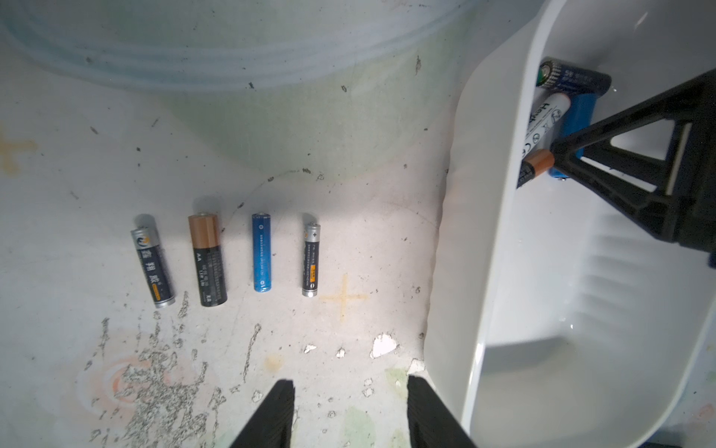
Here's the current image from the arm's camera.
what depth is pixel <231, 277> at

154 millimeters

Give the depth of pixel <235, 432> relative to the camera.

177 millimeters

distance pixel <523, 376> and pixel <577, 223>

122 millimeters

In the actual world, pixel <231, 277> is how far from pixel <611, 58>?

283 millimeters

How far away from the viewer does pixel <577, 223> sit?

191 millimeters

